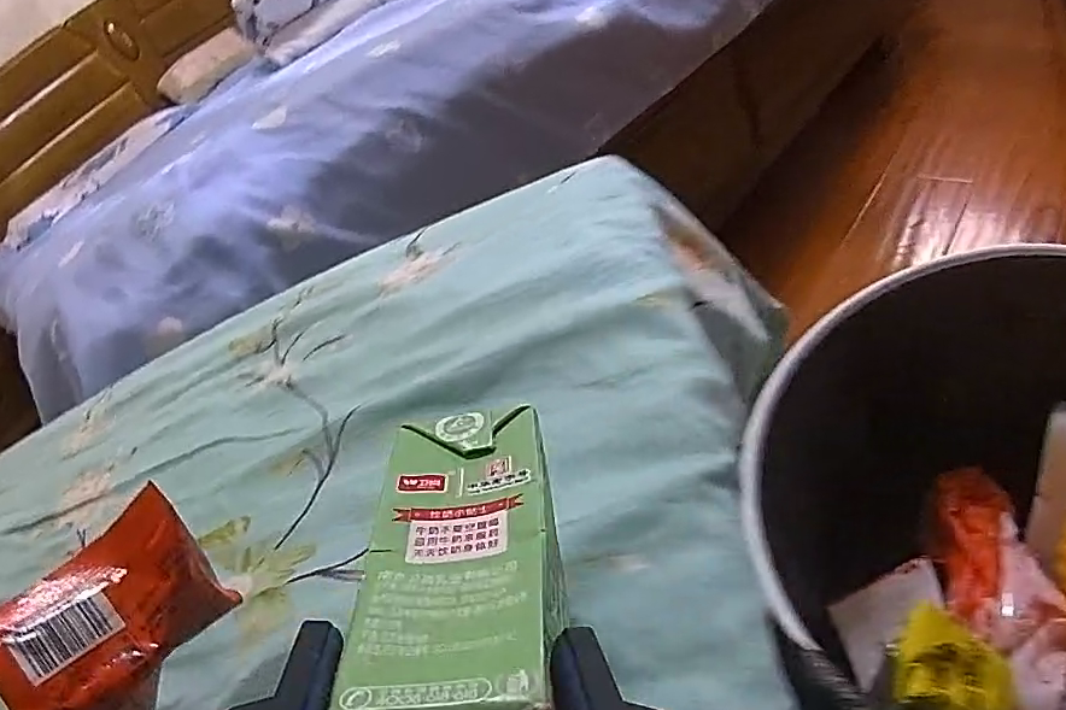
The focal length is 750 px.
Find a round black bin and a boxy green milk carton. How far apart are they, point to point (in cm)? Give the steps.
Round black bin: at (788, 494), depth: about 22.1 cm
Boxy green milk carton: at (456, 591), depth: about 11.8 cm
Gap across the image: about 11.0 cm
Depth gap = 22.1 - 11.8 = 10.3 cm
Total distance = sqrt(gap across the image^2 + depth gap^2) = sqrt(11.0^2 + 10.3^2) = 15.1 cm
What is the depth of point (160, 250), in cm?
60.6
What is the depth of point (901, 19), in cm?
139.1
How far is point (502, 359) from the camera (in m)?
0.28
